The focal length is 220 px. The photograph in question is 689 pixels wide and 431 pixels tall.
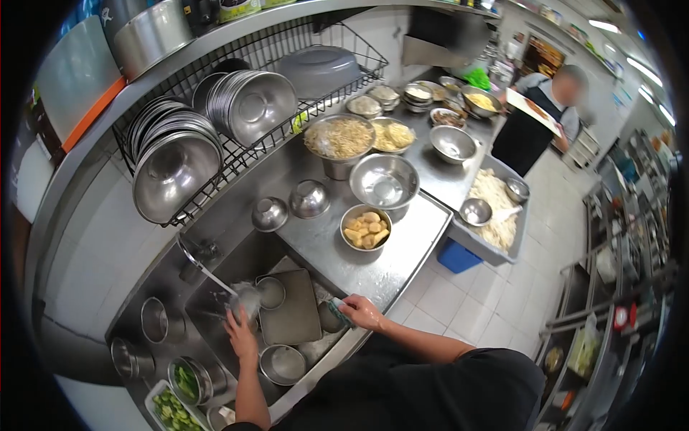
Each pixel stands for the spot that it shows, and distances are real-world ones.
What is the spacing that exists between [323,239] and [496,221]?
0.870 meters

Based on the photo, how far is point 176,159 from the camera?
0.308m

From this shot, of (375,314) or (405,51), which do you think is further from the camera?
(405,51)

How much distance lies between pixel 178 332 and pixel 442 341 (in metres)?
0.886

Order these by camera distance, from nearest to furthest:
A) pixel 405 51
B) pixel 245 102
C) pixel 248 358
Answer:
pixel 245 102 < pixel 248 358 < pixel 405 51

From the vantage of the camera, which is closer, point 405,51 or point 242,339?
point 242,339

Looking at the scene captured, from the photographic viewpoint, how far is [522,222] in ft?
3.052

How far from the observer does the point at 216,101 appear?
13.03 inches

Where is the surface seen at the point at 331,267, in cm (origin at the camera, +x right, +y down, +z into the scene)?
(-5.8, 19.9, 72.6)

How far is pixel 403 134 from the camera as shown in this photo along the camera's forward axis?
86.9cm

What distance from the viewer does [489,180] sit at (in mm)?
1095

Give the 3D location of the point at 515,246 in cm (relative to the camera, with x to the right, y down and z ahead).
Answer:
(83.5, 19.3, 85.8)

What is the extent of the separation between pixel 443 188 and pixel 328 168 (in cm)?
50.3

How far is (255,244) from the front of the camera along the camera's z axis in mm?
914

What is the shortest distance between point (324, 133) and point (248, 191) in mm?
417

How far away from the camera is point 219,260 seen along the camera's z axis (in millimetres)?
722

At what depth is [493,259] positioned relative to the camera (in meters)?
0.842

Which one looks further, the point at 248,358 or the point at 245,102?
the point at 248,358

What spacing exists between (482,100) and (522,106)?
1.047 ft

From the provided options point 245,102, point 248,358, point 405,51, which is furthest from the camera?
point 405,51

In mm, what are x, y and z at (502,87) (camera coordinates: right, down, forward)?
(1519, -1185, 1527)

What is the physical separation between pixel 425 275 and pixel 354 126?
4.094 feet

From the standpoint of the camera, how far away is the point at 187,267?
667mm
